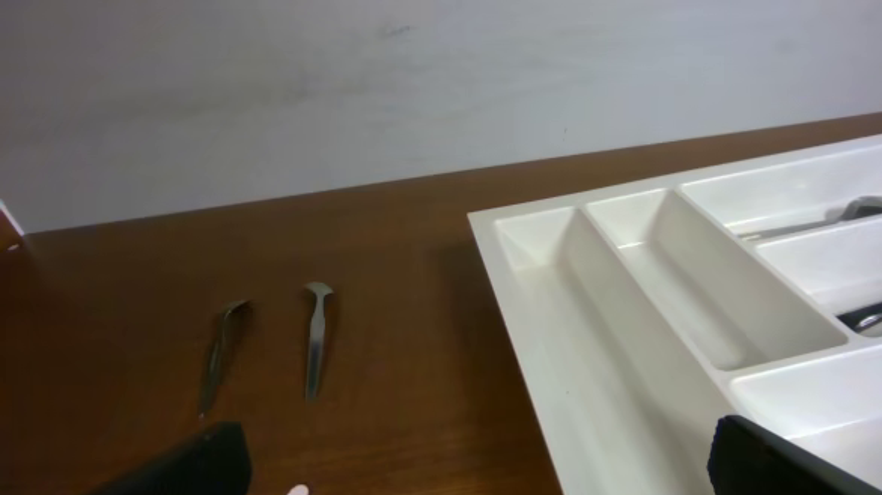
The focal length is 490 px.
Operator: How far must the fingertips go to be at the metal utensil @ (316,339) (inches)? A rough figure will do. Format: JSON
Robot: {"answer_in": 12}
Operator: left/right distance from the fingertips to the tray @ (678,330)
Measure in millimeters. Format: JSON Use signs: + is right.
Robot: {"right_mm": 108}
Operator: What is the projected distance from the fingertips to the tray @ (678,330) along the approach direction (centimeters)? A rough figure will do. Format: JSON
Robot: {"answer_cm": 16}
